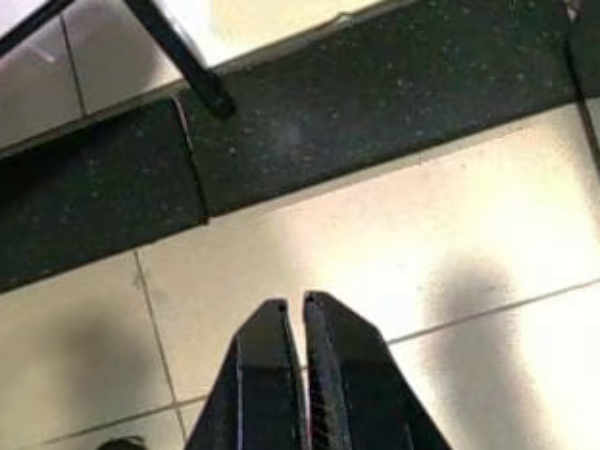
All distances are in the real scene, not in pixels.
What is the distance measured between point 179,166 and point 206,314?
0.143 meters

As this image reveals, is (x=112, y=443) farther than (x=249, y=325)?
Yes

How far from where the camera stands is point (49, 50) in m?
0.747

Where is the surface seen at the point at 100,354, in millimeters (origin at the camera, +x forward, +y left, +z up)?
(730, 193, -125)

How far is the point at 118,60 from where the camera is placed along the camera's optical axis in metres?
0.735

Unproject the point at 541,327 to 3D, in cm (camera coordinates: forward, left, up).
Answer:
(67.7, -20.1, -8.6)

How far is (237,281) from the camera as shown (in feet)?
2.362

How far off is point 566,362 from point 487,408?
75 mm

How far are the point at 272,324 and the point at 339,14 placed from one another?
0.646 meters

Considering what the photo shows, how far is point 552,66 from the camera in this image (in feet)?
2.278

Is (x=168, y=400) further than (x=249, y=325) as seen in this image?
Yes

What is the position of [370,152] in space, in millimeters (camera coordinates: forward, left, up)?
(708, -61, 66)

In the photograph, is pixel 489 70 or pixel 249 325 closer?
pixel 249 325

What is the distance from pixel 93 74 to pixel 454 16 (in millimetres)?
343

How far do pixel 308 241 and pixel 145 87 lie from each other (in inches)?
8.41

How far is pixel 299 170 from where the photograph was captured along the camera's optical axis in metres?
0.715

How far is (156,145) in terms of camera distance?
2.416 feet

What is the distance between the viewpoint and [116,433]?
71.6cm

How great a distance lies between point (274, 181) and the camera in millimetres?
717

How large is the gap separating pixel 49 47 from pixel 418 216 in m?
0.395

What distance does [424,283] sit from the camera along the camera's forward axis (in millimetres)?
696
